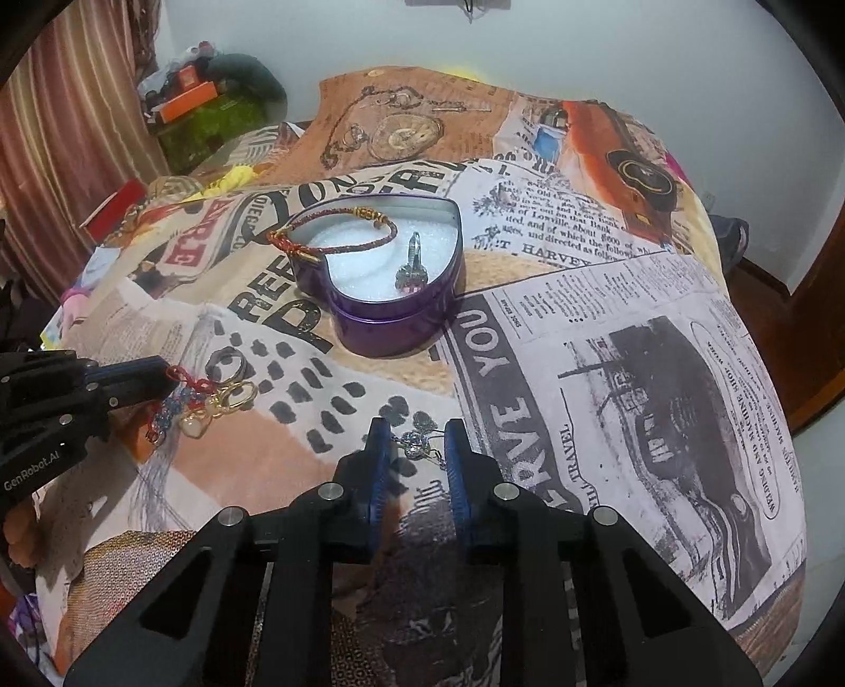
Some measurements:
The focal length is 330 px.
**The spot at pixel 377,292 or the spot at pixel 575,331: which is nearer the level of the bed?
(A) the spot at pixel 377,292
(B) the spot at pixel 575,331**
(B)

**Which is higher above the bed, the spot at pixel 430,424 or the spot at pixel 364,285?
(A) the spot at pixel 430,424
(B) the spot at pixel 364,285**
(B)

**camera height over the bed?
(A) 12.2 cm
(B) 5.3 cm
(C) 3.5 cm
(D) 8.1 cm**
(A)

